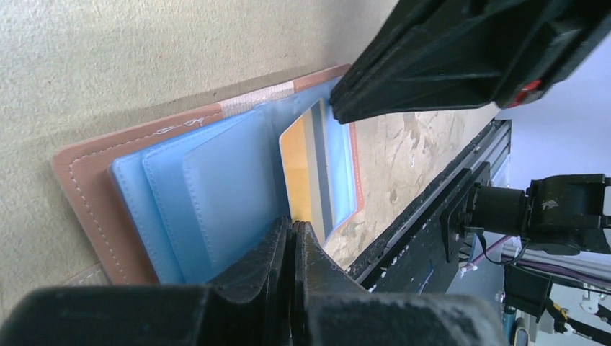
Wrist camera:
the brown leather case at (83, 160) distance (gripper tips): 8.7 cm
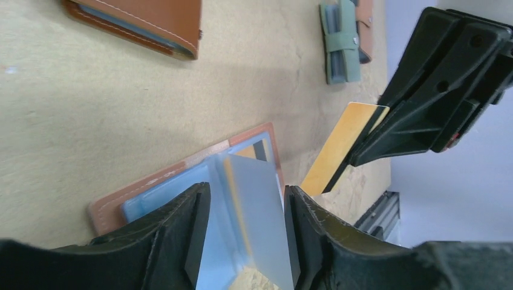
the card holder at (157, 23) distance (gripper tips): 10.2 cm
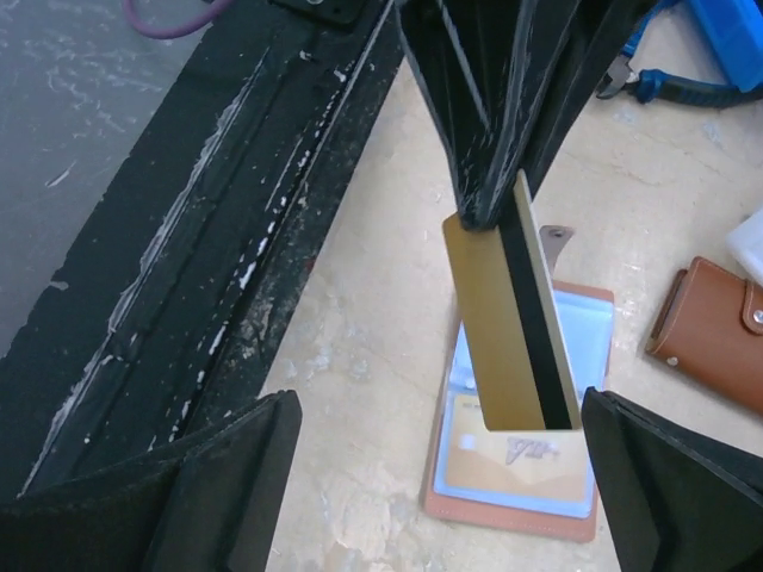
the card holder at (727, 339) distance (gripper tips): 26.8 cm
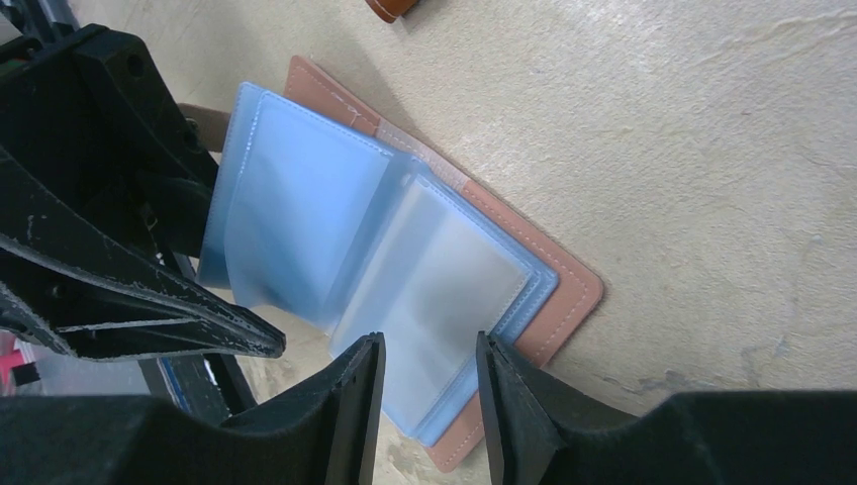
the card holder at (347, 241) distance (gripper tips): 5.9 cm
